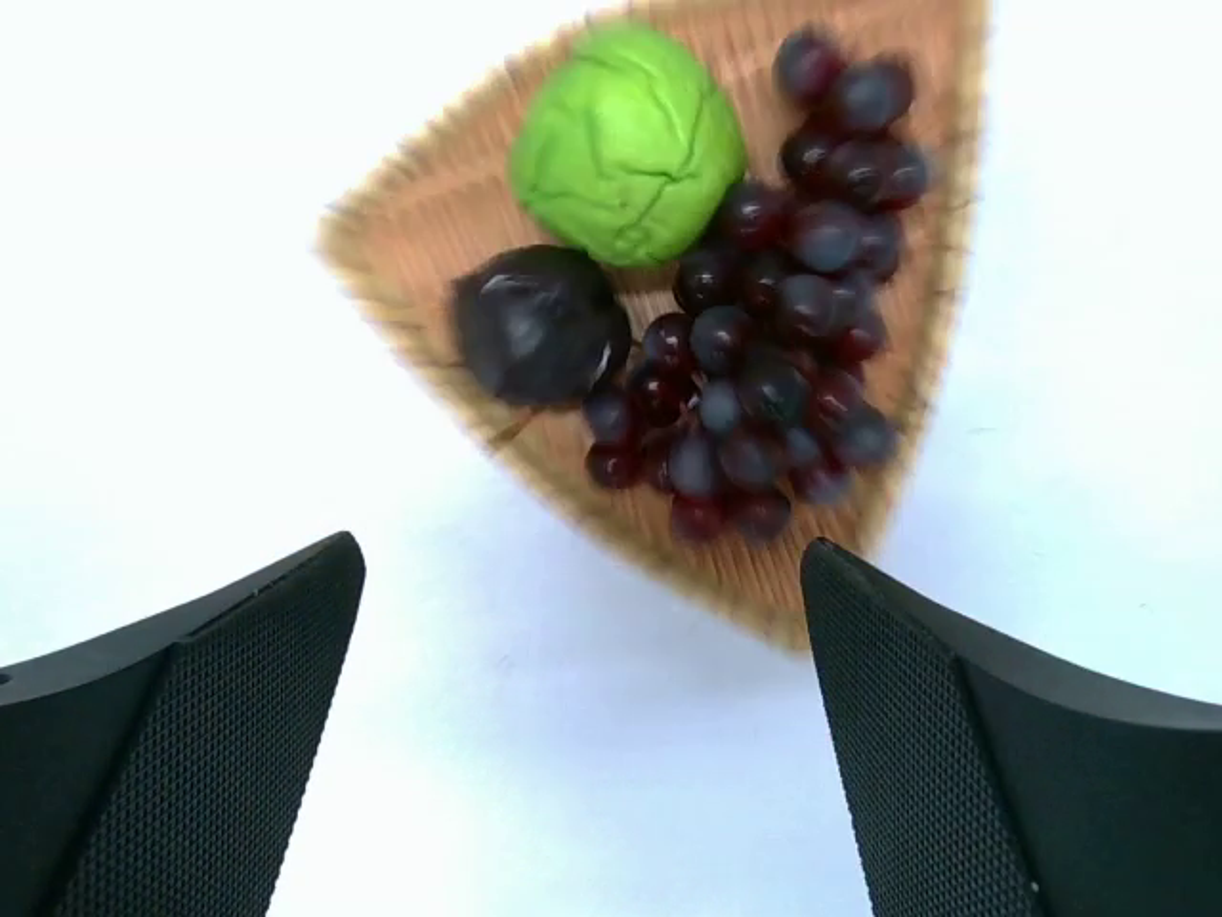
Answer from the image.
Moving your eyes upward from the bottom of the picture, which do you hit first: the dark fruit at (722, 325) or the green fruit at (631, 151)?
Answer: the dark fruit
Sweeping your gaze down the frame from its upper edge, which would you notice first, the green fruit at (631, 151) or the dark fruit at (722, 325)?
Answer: the green fruit
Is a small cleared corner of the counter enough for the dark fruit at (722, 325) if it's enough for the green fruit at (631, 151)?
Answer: yes
